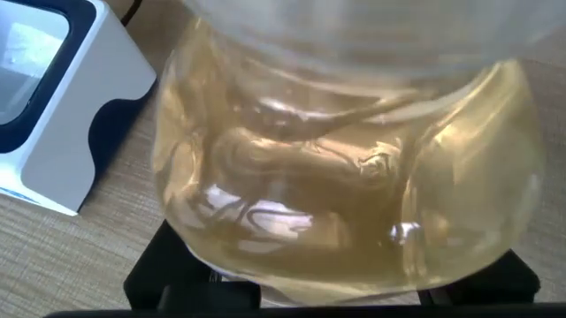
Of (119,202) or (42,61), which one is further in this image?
(119,202)

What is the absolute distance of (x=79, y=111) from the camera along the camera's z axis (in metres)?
0.147

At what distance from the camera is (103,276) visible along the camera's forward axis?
0.523 ft

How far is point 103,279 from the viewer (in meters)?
0.159

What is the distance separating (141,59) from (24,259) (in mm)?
134

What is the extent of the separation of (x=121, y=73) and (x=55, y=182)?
0.225 feet

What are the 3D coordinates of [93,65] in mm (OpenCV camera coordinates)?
(-98, -48, 148)

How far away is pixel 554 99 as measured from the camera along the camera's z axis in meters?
0.215

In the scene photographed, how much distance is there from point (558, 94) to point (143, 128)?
1.005 ft

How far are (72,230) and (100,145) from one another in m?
0.054

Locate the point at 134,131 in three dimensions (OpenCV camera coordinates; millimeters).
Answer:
(-101, -18, 196)

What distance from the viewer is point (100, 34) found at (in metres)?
0.148

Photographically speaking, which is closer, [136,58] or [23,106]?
[23,106]

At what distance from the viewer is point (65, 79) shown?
13.8cm

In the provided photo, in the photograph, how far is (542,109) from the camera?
0.211m

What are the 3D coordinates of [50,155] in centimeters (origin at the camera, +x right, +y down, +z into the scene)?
(-11.2, -0.1, 13.8)

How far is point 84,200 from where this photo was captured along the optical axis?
168 millimetres

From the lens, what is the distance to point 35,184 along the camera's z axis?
135mm

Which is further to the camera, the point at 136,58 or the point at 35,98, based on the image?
the point at 136,58

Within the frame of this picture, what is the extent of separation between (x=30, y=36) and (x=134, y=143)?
0.077 metres

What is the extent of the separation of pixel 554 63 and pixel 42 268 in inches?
14.91
